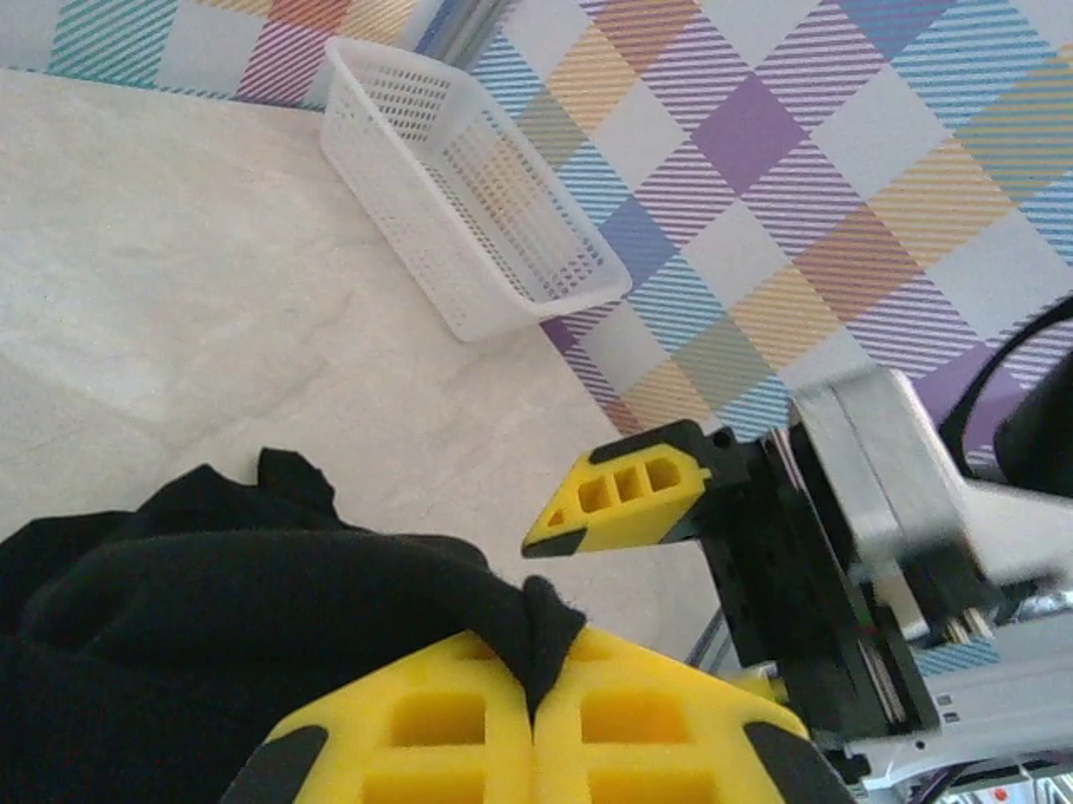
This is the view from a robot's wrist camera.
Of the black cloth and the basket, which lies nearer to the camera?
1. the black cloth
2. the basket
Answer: 1. the black cloth
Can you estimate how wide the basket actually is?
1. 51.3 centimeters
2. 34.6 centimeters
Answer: 2. 34.6 centimeters
